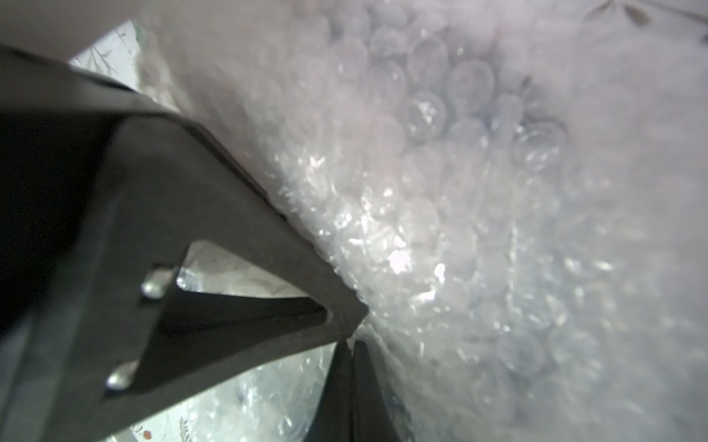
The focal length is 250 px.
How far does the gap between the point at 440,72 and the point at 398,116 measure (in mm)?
13

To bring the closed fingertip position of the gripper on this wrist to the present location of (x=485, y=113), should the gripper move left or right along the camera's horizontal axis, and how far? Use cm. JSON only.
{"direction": "right", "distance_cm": 3.1}

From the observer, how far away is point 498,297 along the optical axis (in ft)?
0.206

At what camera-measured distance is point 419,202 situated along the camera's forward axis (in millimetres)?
61

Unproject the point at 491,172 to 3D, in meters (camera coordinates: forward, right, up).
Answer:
(0.059, 0.034, 0.010)

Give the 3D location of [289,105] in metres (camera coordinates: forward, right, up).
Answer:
(0.058, -0.015, 0.024)

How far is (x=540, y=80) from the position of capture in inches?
2.23

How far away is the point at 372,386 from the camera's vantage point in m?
0.071

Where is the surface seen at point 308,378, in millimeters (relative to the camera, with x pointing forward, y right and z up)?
(93, -16, -56)

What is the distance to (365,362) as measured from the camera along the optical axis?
81mm

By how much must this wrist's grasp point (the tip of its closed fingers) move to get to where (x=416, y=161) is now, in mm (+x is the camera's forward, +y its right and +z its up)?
(-36, 15, 63)

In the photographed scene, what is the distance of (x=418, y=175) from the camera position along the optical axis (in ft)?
0.195

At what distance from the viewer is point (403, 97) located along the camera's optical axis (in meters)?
0.058

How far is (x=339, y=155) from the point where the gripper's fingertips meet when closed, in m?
0.074

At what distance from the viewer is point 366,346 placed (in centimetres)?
8.8

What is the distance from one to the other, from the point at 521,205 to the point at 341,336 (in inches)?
2.55

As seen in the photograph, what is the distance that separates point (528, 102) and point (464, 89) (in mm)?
15

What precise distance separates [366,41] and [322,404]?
0.086 m

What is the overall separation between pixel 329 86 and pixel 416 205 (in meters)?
0.033

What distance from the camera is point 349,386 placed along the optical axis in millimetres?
72

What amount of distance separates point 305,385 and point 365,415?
3.9cm
